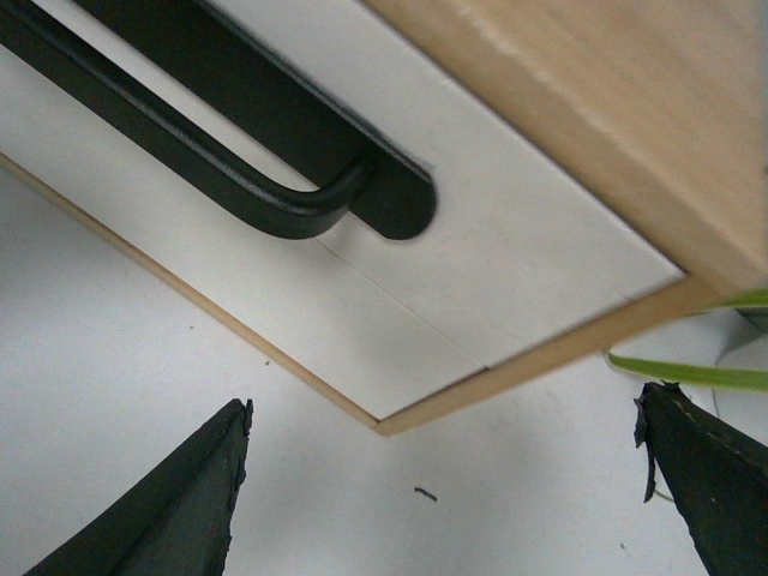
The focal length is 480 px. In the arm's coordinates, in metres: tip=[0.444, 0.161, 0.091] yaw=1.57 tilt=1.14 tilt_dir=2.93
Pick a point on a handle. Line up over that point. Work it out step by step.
Handle: at (222, 172)
Spot straight below the gripper: (248, 508)
Gap right in the image ≈ -0.049 m
Gap up in the image ≈ 0.048 m
Image right, in the arm's axes = (cos(yaw), sin(yaw)) = (cos(1.57), sin(1.57)) = (0.001, 1.000)
Image up, in the arm's axes = (-sin(yaw), cos(yaw)) = (-1.000, 0.001)
Move = gap right × image right + gap up × image up = -0.049 × (0.001, 1.000) + 0.048 × (-1.000, 0.001) = (-0.048, -0.049) m
Goal = tip + move = (0.444, 0.161) + (-0.048, -0.049) = (0.396, 0.112) m
Distance to move = √((-0.048)² + (-0.049)²) = 0.069 m
Lined up already (within 0.02 m)? 0.069 ≥ 0.02, so no
